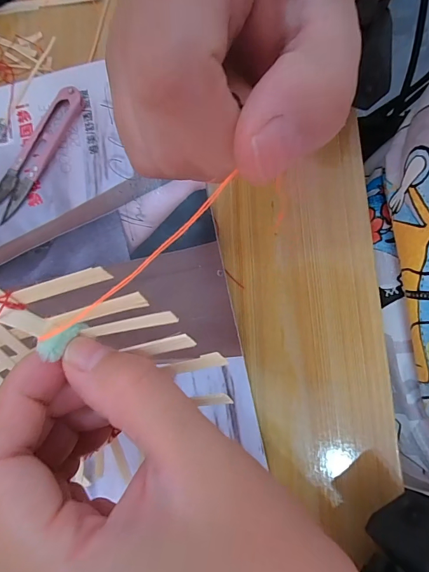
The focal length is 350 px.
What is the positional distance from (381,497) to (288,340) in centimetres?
10.0

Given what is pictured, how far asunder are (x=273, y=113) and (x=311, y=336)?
17.0 centimetres

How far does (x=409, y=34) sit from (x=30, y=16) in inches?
11.92

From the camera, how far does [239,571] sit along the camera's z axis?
0.09 metres

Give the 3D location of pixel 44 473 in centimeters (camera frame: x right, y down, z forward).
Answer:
(-4.8, 5.2, 10.0)

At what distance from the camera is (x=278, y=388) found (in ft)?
0.72

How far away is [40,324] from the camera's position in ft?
0.39

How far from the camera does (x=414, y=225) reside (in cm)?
19.9

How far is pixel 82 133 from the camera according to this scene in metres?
0.24

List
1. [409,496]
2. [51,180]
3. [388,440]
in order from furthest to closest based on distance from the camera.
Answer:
[51,180] > [388,440] > [409,496]

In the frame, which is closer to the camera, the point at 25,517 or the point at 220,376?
the point at 25,517

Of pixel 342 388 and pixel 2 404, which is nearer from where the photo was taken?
pixel 2 404

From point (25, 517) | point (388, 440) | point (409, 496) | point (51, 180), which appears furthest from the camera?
point (51, 180)

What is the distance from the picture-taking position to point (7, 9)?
0.26 metres

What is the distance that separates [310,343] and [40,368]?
0.16m

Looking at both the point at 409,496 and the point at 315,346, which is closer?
the point at 409,496

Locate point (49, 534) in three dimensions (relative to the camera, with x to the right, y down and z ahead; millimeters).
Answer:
(-40, 60, 88)

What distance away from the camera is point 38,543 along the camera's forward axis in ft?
0.28

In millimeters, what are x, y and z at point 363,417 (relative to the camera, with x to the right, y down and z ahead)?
(89, 78, 216)

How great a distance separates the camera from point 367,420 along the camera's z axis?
216 mm

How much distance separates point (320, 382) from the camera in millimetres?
220

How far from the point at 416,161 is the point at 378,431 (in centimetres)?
15.7
